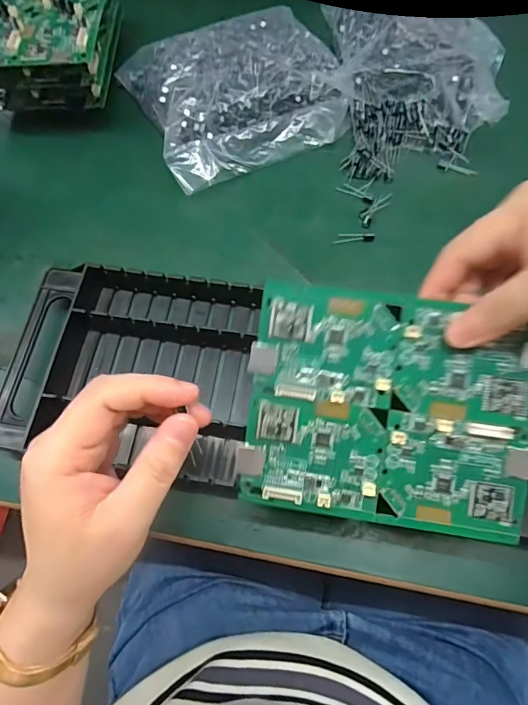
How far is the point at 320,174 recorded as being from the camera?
384 millimetres

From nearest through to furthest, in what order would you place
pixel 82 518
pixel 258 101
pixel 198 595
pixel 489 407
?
pixel 82 518 → pixel 489 407 → pixel 258 101 → pixel 198 595

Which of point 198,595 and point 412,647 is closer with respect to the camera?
point 412,647

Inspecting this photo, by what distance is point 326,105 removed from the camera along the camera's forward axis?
0.388 m

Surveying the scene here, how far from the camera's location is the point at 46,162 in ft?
1.354

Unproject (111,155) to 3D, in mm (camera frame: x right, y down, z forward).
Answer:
(-137, -176, 404)

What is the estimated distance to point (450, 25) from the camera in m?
0.398

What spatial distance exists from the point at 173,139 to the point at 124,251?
100mm

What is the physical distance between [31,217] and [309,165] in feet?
0.803

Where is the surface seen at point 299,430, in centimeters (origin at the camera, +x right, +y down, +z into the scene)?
(1.8, 4.1, 23.6)

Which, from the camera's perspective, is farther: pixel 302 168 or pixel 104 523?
pixel 302 168

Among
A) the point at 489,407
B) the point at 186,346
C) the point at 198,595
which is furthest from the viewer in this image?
the point at 198,595

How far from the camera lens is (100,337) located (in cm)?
33.8

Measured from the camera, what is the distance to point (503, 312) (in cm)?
19.8

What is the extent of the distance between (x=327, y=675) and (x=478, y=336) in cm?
28.1

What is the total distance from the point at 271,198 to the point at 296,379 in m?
0.207

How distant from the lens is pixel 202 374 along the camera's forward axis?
32.4 centimetres

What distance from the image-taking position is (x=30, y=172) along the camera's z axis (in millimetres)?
411

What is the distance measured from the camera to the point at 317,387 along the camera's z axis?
23.4 cm

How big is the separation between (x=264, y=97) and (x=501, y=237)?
0.819 feet

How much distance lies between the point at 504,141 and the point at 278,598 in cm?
97.6

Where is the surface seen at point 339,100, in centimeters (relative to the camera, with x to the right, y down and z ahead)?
(6.5, -21.6, 38.7)

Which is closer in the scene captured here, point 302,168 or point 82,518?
point 82,518
